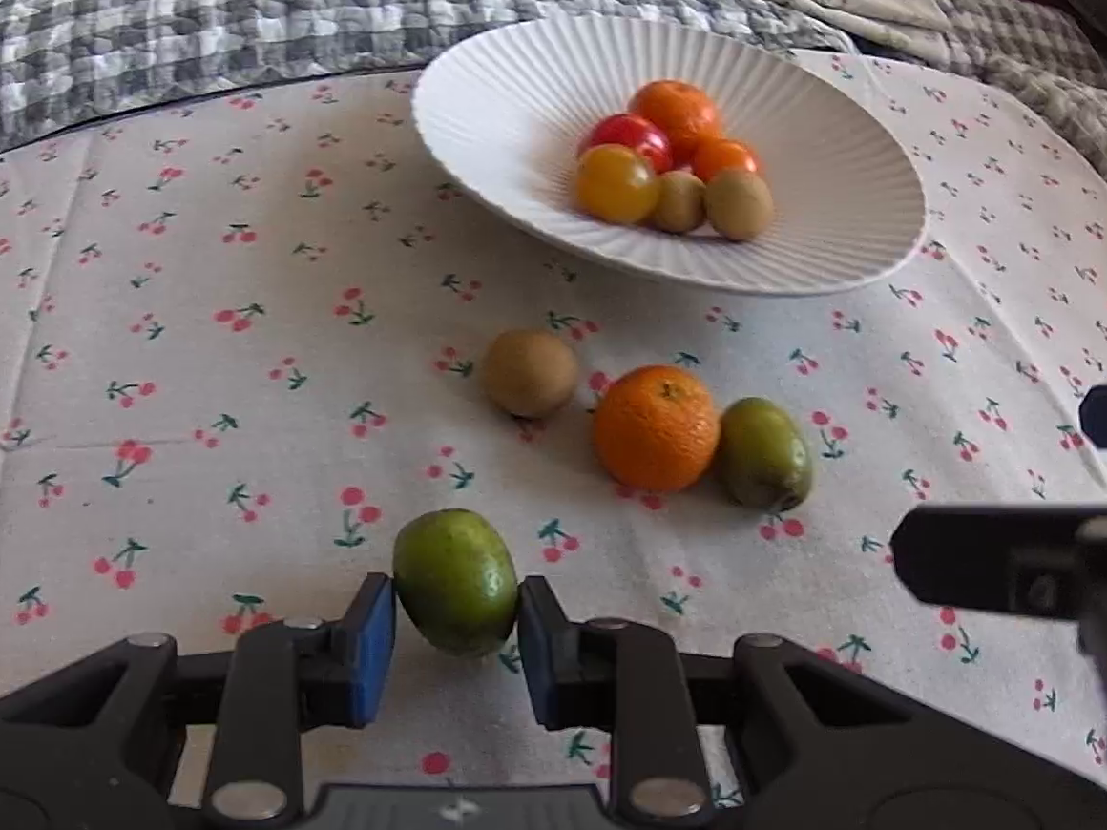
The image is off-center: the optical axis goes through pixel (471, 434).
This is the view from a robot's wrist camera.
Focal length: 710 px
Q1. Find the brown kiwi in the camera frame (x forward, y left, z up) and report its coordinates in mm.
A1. (206, -22, 14)

